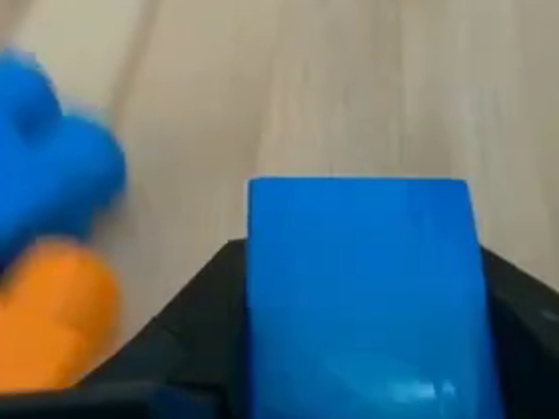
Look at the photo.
Q1. Would you say point (20, 204) is behind point (334, 224), depth-wise, from the camera's view? True or false?
A1. True

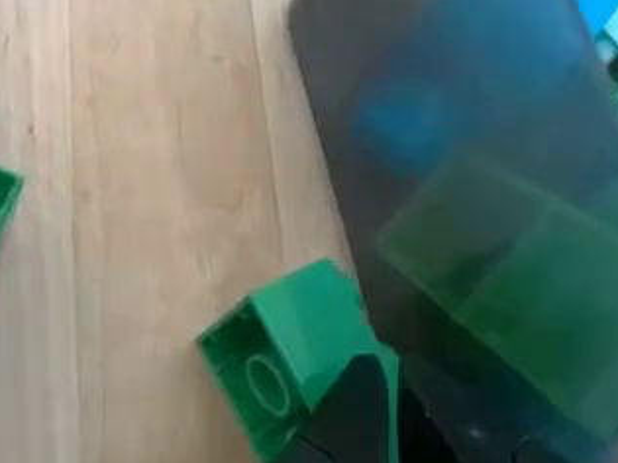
Q2. Would you say point (222, 381) is behind point (409, 379), depth-wise, from the camera's view? True or false?
A2. True

